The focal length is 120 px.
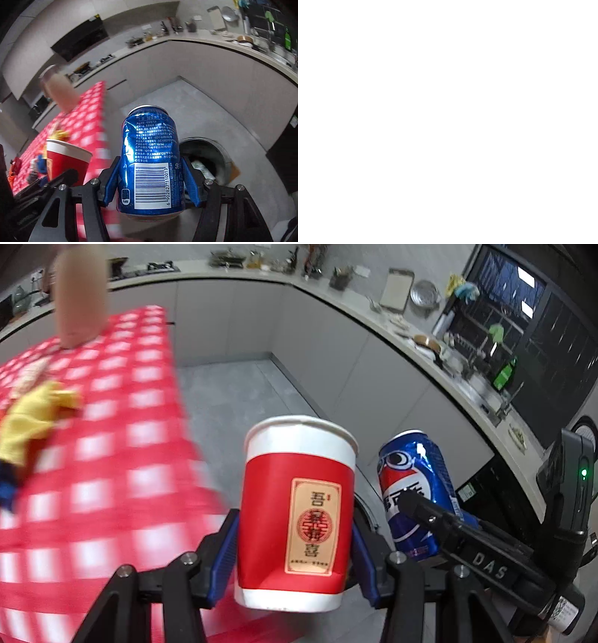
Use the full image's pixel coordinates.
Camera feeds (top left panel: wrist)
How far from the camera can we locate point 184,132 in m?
1.222

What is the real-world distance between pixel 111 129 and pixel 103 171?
312 millimetres

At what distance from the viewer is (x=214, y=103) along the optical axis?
4.396 ft

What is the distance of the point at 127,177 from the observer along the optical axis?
0.279 ft

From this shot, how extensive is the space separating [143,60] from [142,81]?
14.17 inches

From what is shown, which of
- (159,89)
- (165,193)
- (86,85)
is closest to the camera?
(165,193)

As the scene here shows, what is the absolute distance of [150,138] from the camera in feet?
0.327

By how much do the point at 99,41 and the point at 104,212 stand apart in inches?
90.05

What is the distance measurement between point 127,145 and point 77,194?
60 millimetres

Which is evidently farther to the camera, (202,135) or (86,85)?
(86,85)

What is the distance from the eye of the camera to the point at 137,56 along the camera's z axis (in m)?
1.522

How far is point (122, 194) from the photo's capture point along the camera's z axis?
0.262 feet

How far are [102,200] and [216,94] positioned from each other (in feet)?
4.871

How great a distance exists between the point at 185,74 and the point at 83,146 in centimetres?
181.5

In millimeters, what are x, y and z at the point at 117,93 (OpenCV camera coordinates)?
(-504, -445, 1796)

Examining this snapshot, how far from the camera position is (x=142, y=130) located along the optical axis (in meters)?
0.104

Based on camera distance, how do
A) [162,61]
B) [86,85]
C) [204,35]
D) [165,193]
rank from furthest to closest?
1. [162,61]
2. [86,85]
3. [204,35]
4. [165,193]

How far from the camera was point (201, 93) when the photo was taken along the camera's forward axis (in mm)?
1545

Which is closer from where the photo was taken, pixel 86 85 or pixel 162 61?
pixel 86 85

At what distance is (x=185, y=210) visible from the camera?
679mm

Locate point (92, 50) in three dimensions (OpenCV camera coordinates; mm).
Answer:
(-1015, -1292, 1640)

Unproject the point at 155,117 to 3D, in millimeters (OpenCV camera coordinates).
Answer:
(6, -3, 111)

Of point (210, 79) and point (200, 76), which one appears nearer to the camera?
point (210, 79)
